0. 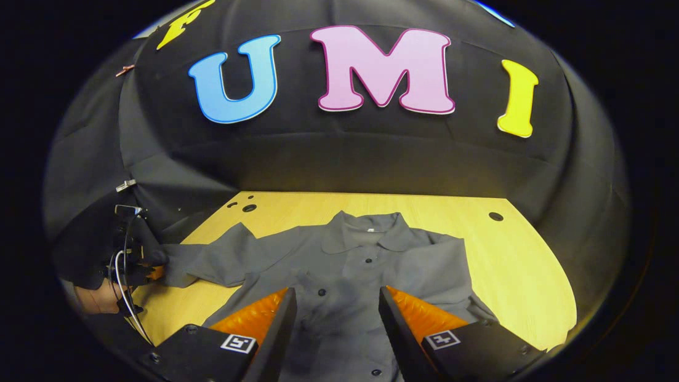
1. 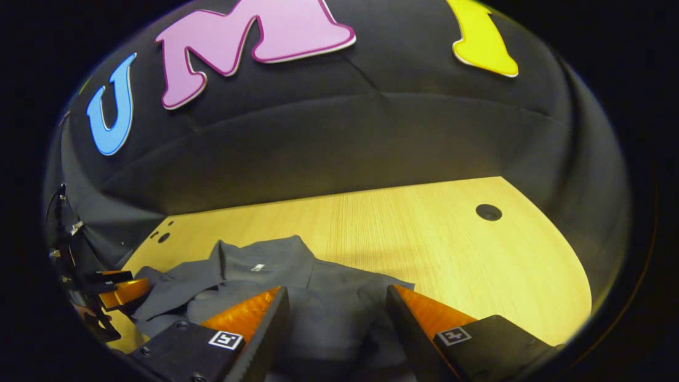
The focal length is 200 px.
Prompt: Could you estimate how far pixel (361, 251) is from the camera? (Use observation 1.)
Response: 29.0 centimetres

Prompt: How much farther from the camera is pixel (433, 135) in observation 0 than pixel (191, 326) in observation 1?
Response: 44.4 centimetres

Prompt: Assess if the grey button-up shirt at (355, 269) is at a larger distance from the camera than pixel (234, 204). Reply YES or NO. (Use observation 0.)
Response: NO

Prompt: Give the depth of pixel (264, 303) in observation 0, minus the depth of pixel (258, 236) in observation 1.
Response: -26.1 centimetres

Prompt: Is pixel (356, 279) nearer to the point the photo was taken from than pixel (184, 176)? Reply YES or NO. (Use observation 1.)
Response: YES

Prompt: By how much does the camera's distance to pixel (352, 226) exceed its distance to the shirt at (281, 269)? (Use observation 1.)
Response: 9.0 centimetres

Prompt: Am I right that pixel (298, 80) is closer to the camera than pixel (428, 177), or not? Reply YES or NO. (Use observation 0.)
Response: YES

